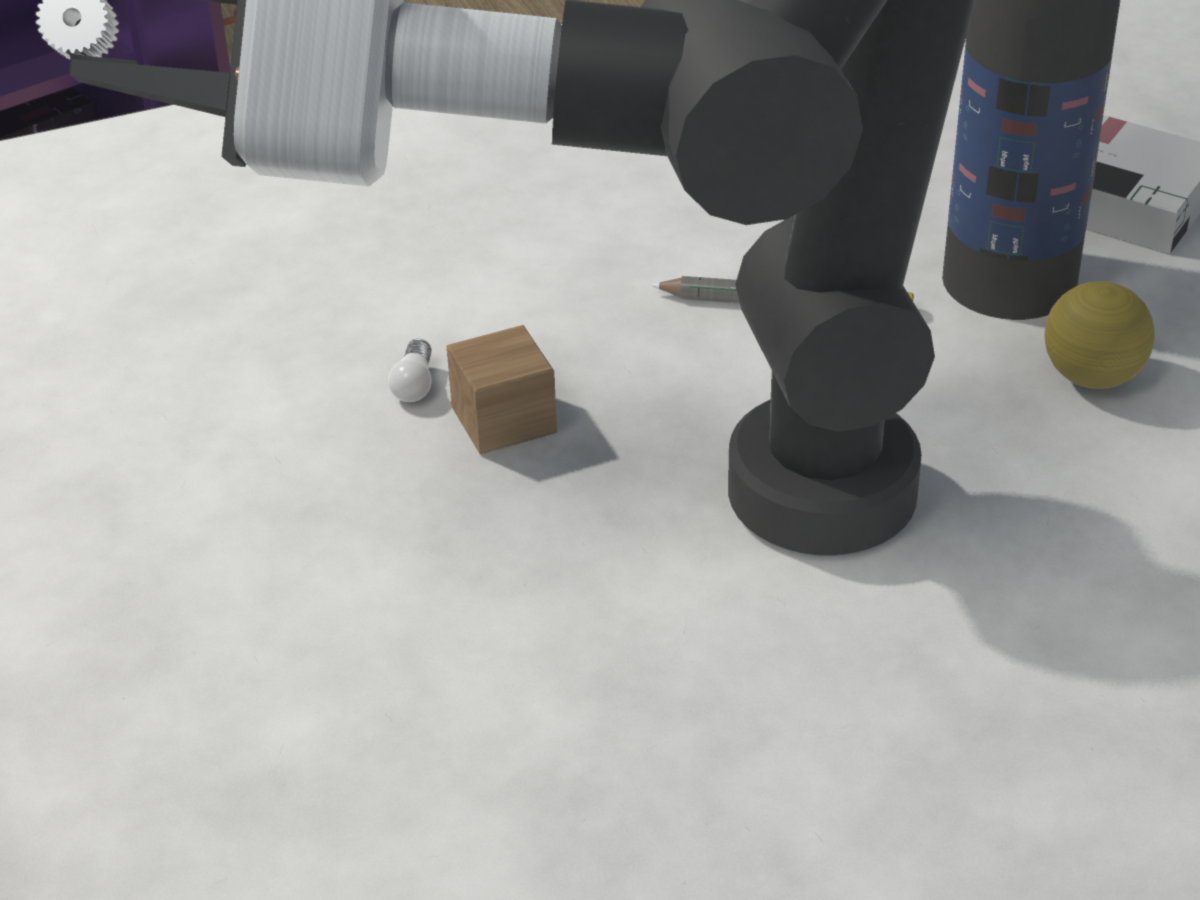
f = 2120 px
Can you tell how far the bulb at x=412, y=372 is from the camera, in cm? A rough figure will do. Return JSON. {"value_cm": 112}
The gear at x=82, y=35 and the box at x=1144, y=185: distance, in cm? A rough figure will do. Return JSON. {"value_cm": 66}
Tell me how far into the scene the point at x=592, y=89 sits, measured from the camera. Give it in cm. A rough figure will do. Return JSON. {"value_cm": 79}
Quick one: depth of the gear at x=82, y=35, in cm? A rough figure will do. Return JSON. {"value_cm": 81}
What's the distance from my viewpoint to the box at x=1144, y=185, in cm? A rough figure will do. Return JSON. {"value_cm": 123}
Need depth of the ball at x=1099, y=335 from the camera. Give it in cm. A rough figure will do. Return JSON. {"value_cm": 109}
